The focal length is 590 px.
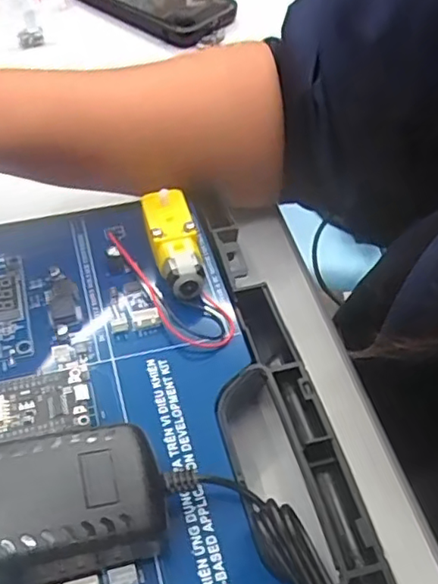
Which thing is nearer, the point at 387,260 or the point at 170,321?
the point at 170,321

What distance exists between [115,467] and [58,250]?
14.5 cm

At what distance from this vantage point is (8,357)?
277 millimetres

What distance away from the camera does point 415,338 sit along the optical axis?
0.258 meters

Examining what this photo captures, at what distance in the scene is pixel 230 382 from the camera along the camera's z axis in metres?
0.273

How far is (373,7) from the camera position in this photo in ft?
0.908

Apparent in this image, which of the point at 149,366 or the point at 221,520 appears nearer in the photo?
the point at 221,520

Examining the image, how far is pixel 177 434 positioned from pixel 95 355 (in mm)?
59

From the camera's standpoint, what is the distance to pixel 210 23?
52.2cm

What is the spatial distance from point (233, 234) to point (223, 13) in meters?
0.282

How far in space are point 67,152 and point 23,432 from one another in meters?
0.137

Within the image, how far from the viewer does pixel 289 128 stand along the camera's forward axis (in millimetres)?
339

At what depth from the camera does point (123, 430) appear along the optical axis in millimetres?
221

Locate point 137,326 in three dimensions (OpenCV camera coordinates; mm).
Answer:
(-40, 18, 290)

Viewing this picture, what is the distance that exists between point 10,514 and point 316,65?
0.251m

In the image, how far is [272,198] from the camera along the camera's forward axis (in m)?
0.390

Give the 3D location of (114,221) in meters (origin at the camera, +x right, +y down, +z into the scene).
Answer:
(-0.058, -0.037, 0.333)

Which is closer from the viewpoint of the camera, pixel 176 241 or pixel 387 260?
pixel 176 241

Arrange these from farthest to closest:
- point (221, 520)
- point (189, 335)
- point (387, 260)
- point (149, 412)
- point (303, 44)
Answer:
point (387, 260) → point (303, 44) → point (189, 335) → point (149, 412) → point (221, 520)

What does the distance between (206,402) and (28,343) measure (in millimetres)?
91

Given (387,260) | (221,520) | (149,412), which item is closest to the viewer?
(221,520)

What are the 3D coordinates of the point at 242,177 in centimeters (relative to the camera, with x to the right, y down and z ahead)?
(1.4, -6.7, 36.8)

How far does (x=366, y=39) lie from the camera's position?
0.279 metres
